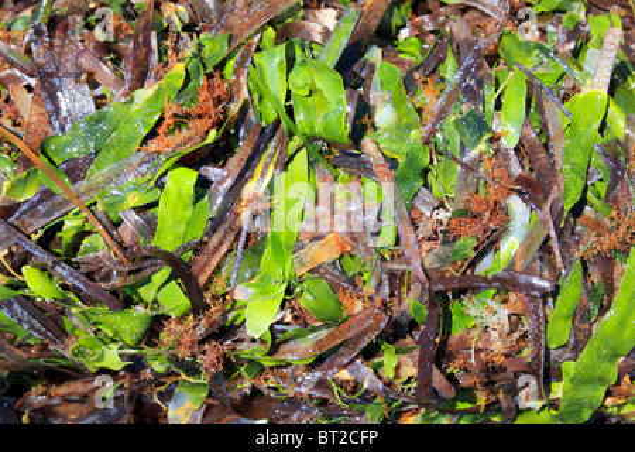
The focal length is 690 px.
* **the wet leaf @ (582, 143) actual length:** 3.5 inches
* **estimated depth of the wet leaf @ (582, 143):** 19.9 inches
